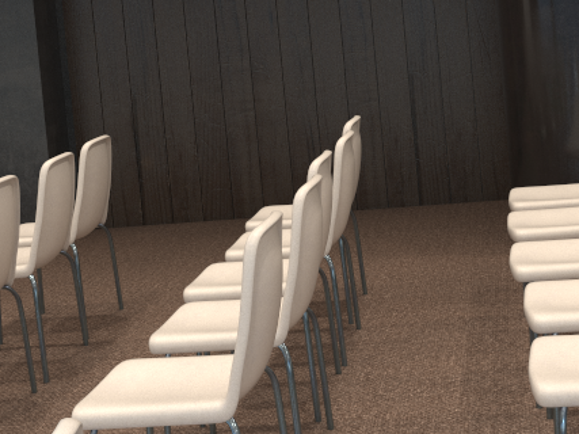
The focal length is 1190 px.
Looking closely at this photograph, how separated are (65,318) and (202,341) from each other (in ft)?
8.30

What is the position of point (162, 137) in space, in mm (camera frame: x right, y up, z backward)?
(-879, 555, -8287)

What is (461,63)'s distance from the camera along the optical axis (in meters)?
7.87

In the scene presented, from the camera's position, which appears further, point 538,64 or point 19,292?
point 19,292

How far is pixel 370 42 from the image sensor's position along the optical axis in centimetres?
794

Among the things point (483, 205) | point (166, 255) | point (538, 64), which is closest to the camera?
point (538, 64)

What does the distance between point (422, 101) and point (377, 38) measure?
519 mm

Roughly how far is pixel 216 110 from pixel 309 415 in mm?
4145

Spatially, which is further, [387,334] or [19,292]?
[19,292]

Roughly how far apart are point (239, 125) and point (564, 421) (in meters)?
5.47

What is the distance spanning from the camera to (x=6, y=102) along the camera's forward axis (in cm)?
800

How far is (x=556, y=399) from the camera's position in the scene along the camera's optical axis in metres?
2.93

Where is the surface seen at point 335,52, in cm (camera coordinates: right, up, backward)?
(31, 111, -799)

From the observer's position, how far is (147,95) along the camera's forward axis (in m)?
8.25

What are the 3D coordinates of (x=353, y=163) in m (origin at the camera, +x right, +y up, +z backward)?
(0.26, 0.22, -4.93)

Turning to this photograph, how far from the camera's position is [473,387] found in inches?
175

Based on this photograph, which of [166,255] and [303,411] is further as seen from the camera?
[166,255]

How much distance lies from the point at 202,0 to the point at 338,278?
8.70 ft

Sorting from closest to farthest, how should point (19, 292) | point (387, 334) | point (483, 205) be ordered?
point (387, 334), point (19, 292), point (483, 205)

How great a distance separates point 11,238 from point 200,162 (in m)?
3.70

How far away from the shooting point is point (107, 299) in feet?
21.0

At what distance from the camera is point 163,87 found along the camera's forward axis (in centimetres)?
822

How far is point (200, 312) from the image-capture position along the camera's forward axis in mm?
4037
